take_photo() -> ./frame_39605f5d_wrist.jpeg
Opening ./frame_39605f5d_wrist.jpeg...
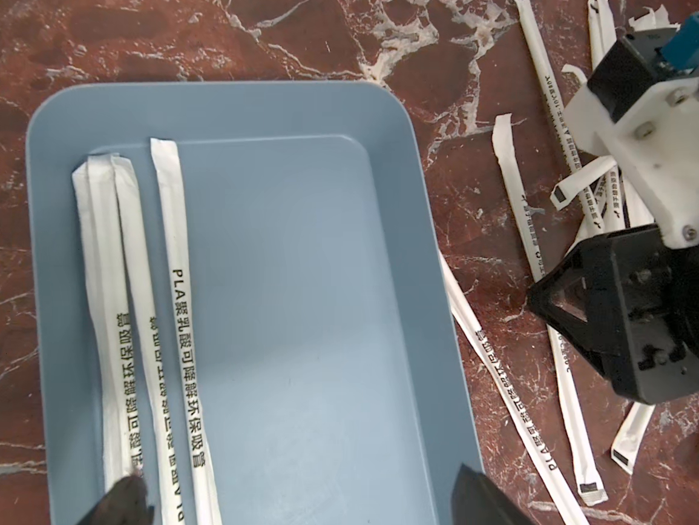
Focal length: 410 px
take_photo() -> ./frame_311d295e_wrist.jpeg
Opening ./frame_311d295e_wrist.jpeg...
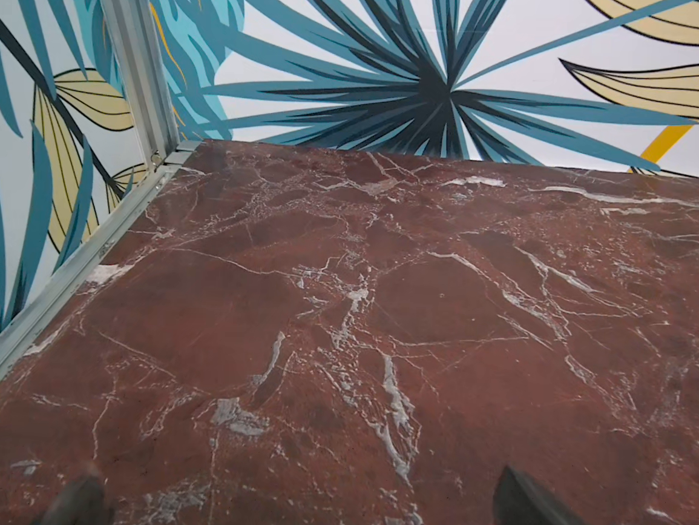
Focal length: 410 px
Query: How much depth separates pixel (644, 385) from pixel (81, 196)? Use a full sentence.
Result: From the camera, pixel (81, 196) is more distant than pixel (644, 385) by 0.122 m.
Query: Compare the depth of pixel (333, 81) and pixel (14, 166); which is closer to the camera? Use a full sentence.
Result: The nearer to the camera, of pixel (333, 81) and pixel (14, 166), is pixel (14, 166).
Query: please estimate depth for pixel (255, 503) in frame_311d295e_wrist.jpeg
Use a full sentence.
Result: Pixel (255, 503) in frame_311d295e_wrist.jpeg appears at a camera distance of 0.178 m.
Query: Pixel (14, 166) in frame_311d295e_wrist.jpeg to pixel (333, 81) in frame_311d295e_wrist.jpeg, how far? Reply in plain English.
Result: Straight-line distance, pixel (14, 166) in frame_311d295e_wrist.jpeg to pixel (333, 81) in frame_311d295e_wrist.jpeg: 0.290 m.
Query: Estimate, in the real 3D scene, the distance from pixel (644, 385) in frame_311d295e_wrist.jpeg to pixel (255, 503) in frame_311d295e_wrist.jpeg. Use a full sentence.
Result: The distance of pixel (644, 385) in frame_311d295e_wrist.jpeg from pixel (255, 503) in frame_311d295e_wrist.jpeg is about 0.211 m.
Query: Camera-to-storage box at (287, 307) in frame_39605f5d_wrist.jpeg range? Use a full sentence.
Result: The storage box at (287, 307) in frame_39605f5d_wrist.jpeg sits 0.220 m from the camera.
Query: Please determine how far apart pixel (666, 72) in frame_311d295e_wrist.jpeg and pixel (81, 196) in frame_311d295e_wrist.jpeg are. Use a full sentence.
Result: Taking depth into account, pixel (666, 72) in frame_311d295e_wrist.jpeg and pixel (81, 196) in frame_311d295e_wrist.jpeg are 0.536 m apart.
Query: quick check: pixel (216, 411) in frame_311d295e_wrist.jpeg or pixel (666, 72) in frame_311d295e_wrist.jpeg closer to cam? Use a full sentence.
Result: Of pixel (216, 411) in frame_311d295e_wrist.jpeg and pixel (666, 72) in frame_311d295e_wrist.jpeg, the shallower in depth is pixel (216, 411) in frame_311d295e_wrist.jpeg.
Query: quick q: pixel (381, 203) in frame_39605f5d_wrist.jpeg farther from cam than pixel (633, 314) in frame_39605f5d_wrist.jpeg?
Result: Yes
